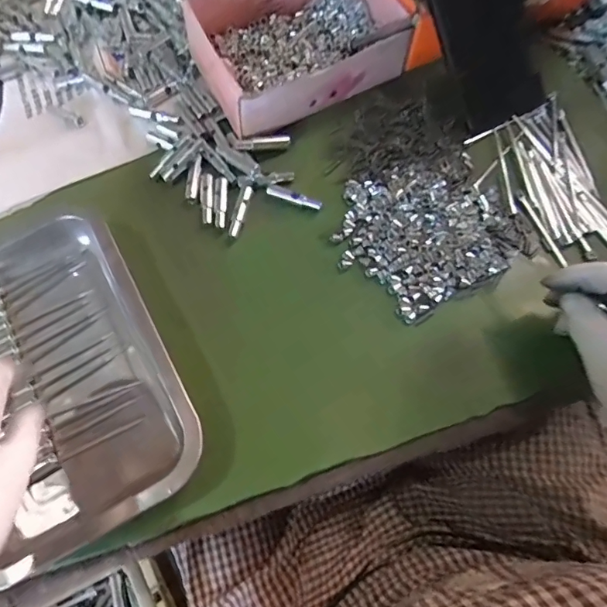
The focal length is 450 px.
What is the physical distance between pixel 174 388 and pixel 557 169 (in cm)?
36.8

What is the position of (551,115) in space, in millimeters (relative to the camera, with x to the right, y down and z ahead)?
(218, -167, 433)

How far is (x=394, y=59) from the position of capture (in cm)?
43.6

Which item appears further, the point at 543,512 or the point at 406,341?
the point at 543,512

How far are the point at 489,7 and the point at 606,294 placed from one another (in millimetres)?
270

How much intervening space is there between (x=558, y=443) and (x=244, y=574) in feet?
1.105

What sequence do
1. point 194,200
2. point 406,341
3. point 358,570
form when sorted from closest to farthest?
1. point 406,341
2. point 194,200
3. point 358,570

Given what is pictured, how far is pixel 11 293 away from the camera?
0.379 m

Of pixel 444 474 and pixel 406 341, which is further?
pixel 444 474

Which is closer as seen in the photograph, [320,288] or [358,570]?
[320,288]

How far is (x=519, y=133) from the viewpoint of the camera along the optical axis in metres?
0.427

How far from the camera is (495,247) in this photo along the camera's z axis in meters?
0.392

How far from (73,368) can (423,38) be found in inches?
16.48

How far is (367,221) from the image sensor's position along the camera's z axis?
404mm

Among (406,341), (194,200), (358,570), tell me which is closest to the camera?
(406,341)

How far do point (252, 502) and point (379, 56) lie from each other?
391mm

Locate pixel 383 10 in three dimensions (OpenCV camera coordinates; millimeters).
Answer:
(72, -272, 440)

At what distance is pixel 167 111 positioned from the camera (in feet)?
1.461

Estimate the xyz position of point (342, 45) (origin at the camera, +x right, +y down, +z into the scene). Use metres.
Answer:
(0.035, -0.248, 0.450)

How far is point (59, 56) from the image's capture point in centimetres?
47.7

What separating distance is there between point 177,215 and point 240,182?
0.067 m

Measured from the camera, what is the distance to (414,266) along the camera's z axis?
0.388 meters

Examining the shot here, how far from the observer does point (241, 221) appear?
1.317 feet
